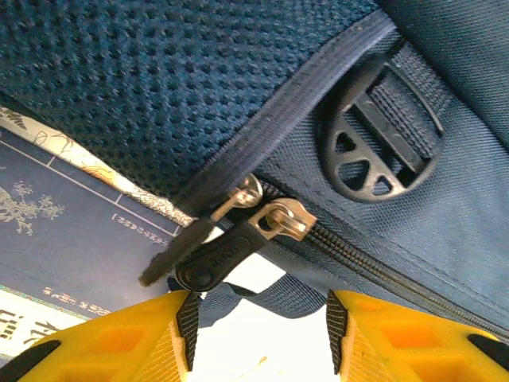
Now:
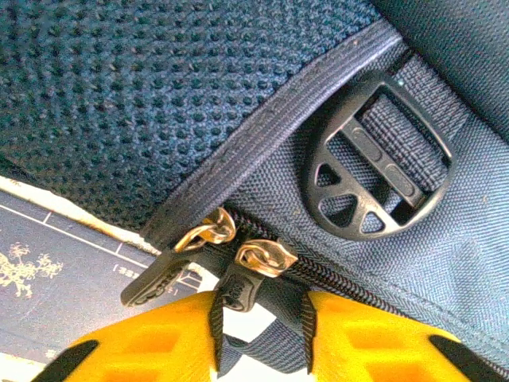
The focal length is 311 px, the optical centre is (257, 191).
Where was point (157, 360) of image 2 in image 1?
on the gripper
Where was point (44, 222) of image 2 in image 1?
[48, 165]
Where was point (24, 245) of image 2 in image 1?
[27, 185]
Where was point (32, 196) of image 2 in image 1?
[37, 139]
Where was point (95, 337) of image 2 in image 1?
on the gripper
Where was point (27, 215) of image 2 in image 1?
[31, 156]
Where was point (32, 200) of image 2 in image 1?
[36, 143]
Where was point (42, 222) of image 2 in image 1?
[46, 165]
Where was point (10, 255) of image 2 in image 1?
[13, 193]
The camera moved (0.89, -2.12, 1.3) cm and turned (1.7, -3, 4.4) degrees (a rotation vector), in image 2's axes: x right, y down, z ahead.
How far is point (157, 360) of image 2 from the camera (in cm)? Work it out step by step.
Match in image 1: it moves with the camera, so can't triangulate
Depth ≈ 5.8 cm
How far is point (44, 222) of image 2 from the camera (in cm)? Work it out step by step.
Match in image 1: (48, 165)
Lens distortion: small
With the camera's turn undone = (48, 165) rotated by (-1.7, 3, -4.4) degrees = (70, 190)
Disparity in y = 190 − 222 = -32 px
Pixels from centre = 190 − 191 = -1 px
Depth = (focal length × move down − pixels from centre × move ahead) ÷ disparity = (311 × (-2.12) − (-1) × 1.3) ÷ (-32) = (-659.32 − (-1.3)) ÷ (-32) = -658.02 ÷ (-32) = 20.6 cm
